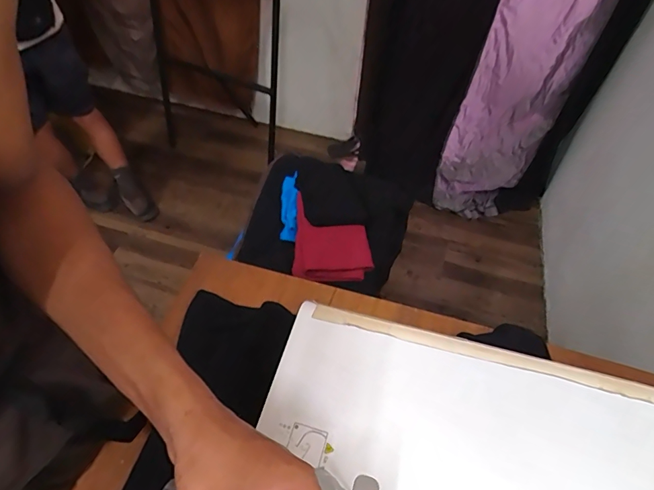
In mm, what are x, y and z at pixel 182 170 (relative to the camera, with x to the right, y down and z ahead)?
(-667, -346, 2017)

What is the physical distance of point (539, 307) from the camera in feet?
5.545

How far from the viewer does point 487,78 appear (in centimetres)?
177.2

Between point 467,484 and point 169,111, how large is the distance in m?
2.080

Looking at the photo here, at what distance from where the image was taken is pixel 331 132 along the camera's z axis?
2.168 m

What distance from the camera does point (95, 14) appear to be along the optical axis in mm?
1855

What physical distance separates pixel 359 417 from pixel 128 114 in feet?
7.094

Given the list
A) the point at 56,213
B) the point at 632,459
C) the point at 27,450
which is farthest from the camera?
the point at 632,459

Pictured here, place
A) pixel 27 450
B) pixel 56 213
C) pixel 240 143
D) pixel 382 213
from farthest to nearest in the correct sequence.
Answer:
pixel 240 143 → pixel 382 213 → pixel 27 450 → pixel 56 213

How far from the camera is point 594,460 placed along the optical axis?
17.16 inches

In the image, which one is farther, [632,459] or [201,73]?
[201,73]

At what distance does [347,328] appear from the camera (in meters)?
0.522

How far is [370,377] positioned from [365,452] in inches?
3.10

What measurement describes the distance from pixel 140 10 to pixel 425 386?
193.8cm

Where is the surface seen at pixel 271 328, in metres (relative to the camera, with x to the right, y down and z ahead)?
(-0.088, 0.132, 0.691)

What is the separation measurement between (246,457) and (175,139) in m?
2.078

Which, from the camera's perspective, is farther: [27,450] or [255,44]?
[255,44]

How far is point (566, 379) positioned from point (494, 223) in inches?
62.42

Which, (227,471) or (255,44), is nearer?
(227,471)

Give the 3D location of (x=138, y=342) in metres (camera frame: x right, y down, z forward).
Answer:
(-0.132, 0.069, 0.307)

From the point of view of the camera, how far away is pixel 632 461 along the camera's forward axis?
0.436 meters

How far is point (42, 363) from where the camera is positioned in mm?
391

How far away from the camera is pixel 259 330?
27.40 inches
